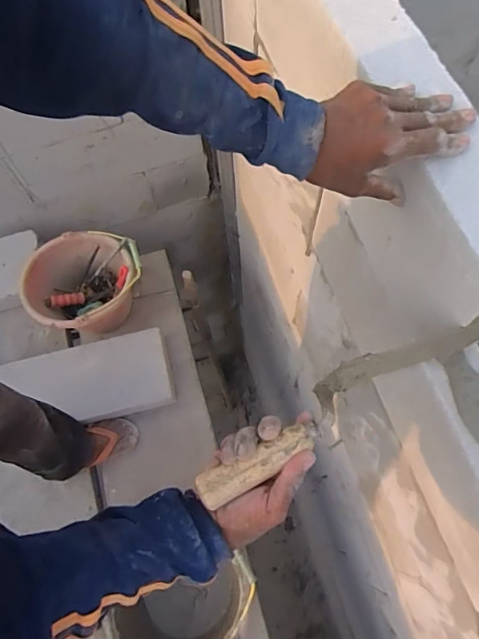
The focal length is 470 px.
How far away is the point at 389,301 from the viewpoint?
60.4cm

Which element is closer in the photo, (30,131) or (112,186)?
(30,131)

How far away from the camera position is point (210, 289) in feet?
7.96

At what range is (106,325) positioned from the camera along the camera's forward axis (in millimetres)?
1428

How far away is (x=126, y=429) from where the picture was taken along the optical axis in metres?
1.28

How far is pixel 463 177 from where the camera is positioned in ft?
1.37

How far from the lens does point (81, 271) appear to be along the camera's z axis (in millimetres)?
1380

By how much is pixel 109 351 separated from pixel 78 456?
0.932 feet

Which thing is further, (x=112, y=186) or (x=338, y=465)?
(x=112, y=186)

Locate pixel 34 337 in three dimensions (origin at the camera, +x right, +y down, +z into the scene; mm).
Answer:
(-625, 56, 1428)

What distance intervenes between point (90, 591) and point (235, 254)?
5.469 ft

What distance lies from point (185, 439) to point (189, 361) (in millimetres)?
224

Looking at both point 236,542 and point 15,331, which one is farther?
point 15,331

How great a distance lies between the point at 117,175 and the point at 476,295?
50.61 inches

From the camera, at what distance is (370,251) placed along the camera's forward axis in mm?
616

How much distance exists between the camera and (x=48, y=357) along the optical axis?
1275mm

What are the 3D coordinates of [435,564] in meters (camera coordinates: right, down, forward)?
(0.313, 0.392, 0.755)

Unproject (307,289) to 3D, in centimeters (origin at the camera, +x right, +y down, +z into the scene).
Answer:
(15.1, -6.8, 104.4)

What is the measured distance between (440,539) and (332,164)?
1.911 ft

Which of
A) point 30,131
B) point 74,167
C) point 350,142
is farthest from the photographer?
point 74,167

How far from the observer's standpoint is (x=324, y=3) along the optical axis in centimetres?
50.6

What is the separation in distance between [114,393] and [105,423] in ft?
0.33

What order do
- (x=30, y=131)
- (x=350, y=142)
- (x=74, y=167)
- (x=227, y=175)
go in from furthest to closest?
(x=227, y=175), (x=74, y=167), (x=30, y=131), (x=350, y=142)
